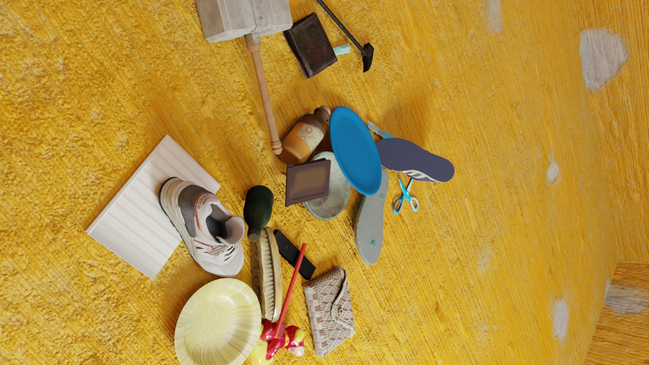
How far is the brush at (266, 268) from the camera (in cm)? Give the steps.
Edges: (265, 227), (271, 321)
True span across the line of sight: about 19.2 cm
Span in the image = sqrt((271 - 265)^2 + (321 - 227)^2) = 94 px
Focal length: about 470 px
Distance = focal length * true span / span in the image = 470 * 19.2 / 94 = 96.0 cm
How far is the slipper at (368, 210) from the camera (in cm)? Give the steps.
Edges: (381, 167), (372, 263)
True span across the line of sight: about 24.6 cm
Span in the image = sqrt((381 - 372)^2 + (263 - 167)^2) = 96 px
Distance = focal length * true span / span in the image = 470 * 24.6 / 96 = 120.4 cm
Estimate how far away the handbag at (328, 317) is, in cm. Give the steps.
Edges: (339, 266), (322, 357)
True span across the line of sight: about 21.7 cm
Span in the image = sqrt((339 - 322)^2 + (357 - 266)^2) = 93 px
Distance = focal length * true span / span in the image = 470 * 21.7 / 93 = 109.7 cm
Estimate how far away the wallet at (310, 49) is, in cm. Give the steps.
Edges: (298, 20), (322, 70)
True span across the line of sight: about 12.4 cm
Span in the image = sqrt((322 - 298)^2 + (70 - 20)^2) = 55 px
Distance = focal length * true span / span in the image = 470 * 12.4 / 55 = 106.0 cm
